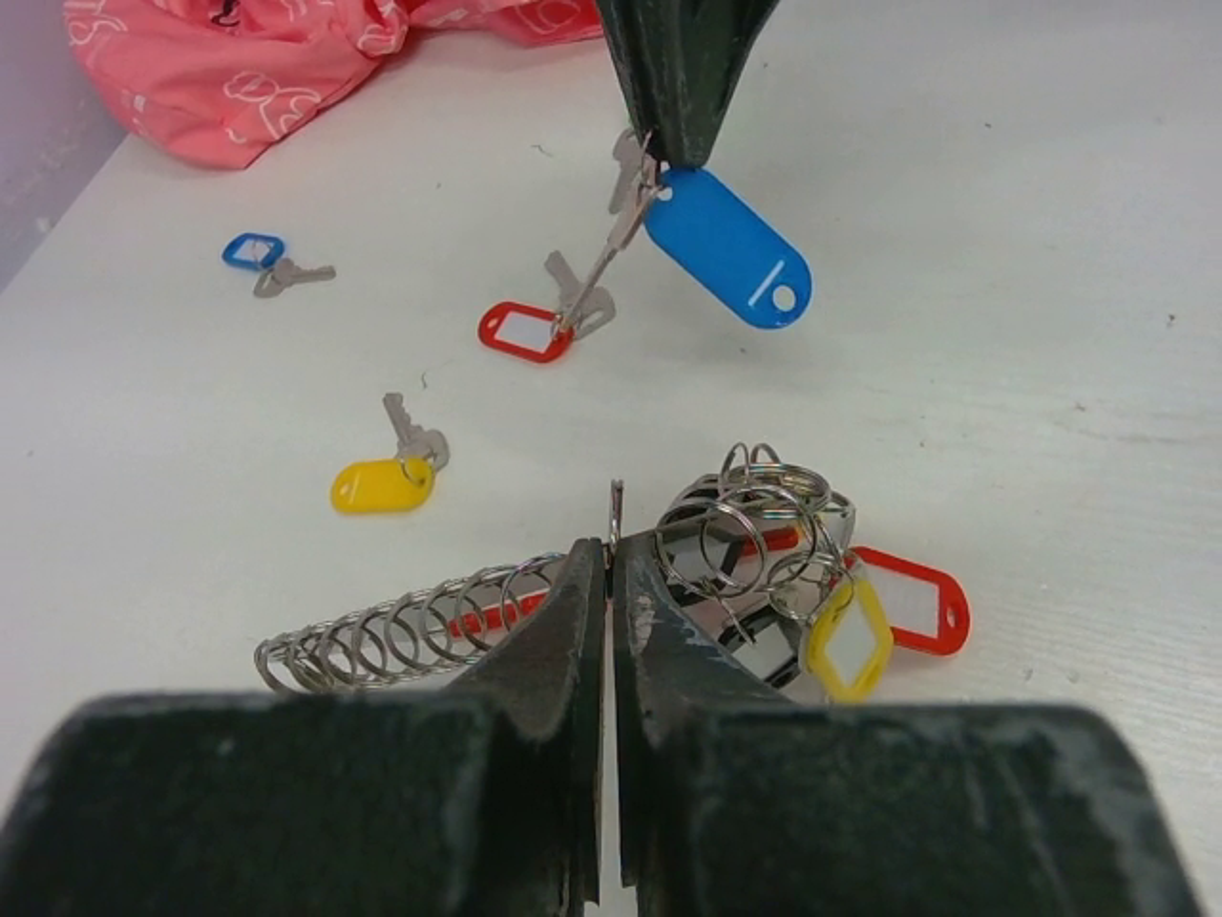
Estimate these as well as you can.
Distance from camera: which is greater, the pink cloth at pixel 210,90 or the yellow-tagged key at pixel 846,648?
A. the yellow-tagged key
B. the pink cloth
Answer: B. the pink cloth
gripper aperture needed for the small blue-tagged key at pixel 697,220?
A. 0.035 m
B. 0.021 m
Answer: B. 0.021 m
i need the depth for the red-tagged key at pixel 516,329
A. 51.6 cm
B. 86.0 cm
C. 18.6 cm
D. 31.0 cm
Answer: D. 31.0 cm
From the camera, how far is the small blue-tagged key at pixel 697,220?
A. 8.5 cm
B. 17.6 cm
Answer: B. 17.6 cm
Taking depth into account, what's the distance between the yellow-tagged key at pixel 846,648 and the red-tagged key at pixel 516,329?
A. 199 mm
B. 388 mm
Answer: A. 199 mm
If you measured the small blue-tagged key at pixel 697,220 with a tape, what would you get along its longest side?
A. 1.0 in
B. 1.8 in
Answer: B. 1.8 in
